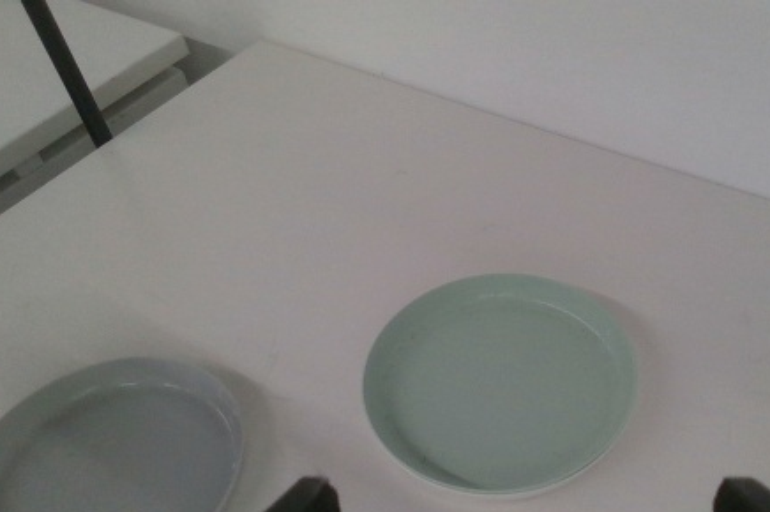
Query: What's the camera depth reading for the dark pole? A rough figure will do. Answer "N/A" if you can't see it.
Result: 29 in
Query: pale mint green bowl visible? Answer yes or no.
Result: yes
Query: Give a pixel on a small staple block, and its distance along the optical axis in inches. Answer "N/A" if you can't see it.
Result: N/A
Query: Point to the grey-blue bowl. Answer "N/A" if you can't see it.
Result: (96, 477)
